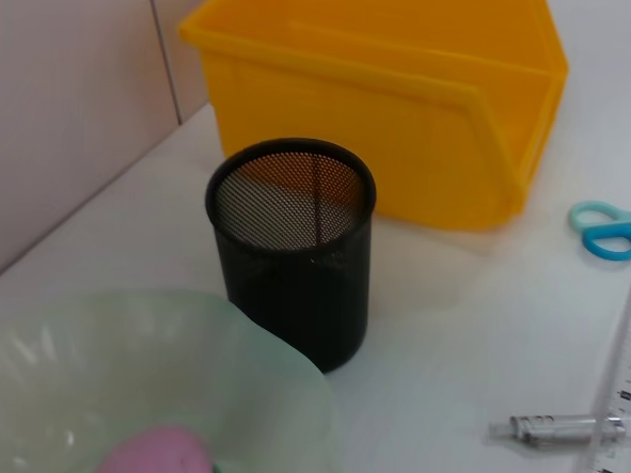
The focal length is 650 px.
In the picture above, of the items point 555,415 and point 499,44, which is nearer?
point 555,415

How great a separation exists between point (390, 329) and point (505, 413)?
0.255ft

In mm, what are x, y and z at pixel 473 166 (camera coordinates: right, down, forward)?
(91, -41, 377)

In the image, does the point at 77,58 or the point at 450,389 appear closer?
the point at 450,389

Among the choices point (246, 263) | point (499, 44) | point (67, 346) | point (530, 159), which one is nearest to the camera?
point (246, 263)

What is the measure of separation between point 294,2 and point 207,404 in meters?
0.310

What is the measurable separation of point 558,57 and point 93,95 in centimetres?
31.3

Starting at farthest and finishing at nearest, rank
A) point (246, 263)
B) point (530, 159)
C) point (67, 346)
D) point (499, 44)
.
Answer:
1. point (499, 44)
2. point (530, 159)
3. point (67, 346)
4. point (246, 263)

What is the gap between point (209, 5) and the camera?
0.407m

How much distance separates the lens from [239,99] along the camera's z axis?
418mm

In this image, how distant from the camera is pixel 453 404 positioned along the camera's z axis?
34.8 cm

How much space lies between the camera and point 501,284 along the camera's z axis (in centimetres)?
40.3

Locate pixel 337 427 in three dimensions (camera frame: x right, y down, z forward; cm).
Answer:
(1.2, 10.0, 34.1)

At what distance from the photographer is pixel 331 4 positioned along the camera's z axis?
483mm

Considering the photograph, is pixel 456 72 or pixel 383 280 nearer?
pixel 383 280

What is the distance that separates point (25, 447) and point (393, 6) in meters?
0.363

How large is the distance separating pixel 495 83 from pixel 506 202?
0.394ft

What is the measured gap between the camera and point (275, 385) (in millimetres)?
313

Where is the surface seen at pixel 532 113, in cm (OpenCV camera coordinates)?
(15.0, -8.5, 45.6)

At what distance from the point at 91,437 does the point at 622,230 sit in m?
0.340

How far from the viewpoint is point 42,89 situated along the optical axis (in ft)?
1.284

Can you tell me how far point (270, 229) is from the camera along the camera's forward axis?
1.229ft

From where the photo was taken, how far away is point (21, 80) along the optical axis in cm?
37.7
